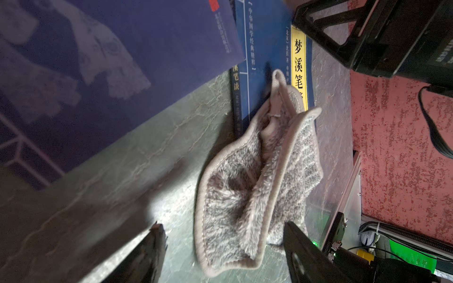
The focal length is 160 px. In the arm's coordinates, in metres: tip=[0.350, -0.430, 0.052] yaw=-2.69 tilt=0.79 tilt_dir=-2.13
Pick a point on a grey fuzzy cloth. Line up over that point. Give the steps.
Grey fuzzy cloth: pixel (260, 178)
Going straight down, the gripper lands at: (193, 206)
Error right in the picture ~ 0.045 m
Error up in the picture ~ 0.018 m
Picture right, in the arm's axes = (cos(yaw), sin(yaw)) = (cos(-2.69), sin(-2.69)) = (-0.900, -0.436)
Picture up, in the arm's axes = (-sin(yaw), cos(yaw)) = (0.436, -0.900)
Move = error right * picture right + error up * picture up = 0.045 * (-0.900, -0.436) + 0.018 * (0.436, -0.900) = (-0.033, -0.036) m
Target = tip + move = (0.350, -0.430) + (-0.033, -0.036) = (0.317, -0.466) m
Length of the move = sqrt((-0.033)**2 + (-0.036)**2) = 0.049 m
Already lined up (within 0.02 m)? 0.049 >= 0.02, so no
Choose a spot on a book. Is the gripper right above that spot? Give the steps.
Book: pixel (99, 62)
Going straight down, the gripper lands at: (193, 206)
Error right in the picture ~ -0.053 m
Error up in the picture ~ 0.086 m
Picture right, in the arm's axes = (cos(yaw), sin(yaw)) = (cos(-2.69), sin(-2.69)) = (-0.900, -0.436)
Picture up, in the arm's axes = (-sin(yaw), cos(yaw)) = (0.436, -0.900)
Move = error right * picture right + error up * picture up = -0.053 * (-0.900, -0.436) + 0.086 * (0.436, -0.900) = (0.085, -0.054) m
Target = tip + move = (0.350, -0.430) + (0.085, -0.054) = (0.435, -0.484) m
Length of the move = sqrt(0.085**2 + (-0.054)**2) = 0.101 m
Lined up (within 0.02 m)? 0.101 >= 0.02, so no
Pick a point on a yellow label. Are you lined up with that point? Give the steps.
Yellow label: pixel (298, 35)
Going straight down, the gripper lands at: (193, 206)
Error right in the picture ~ 0.127 m
Error up in the picture ~ 0.154 m
Picture right, in the arm's axes = (cos(yaw), sin(yaw)) = (cos(-2.69), sin(-2.69)) = (-0.900, -0.436)
Picture up, in the arm's axes = (-sin(yaw), cos(yaw)) = (0.436, -0.900)
Move = error right * picture right + error up * picture up = 0.127 * (-0.900, -0.436) + 0.154 * (0.436, -0.900) = (-0.047, -0.194) m
Target = tip + move = (0.350, -0.430) + (-0.047, -0.194) = (0.303, -0.624) m
Length of the move = sqrt((-0.047)**2 + (-0.194)**2) = 0.200 m
Lined up (within 0.02 m)? 0.200 >= 0.02, so no
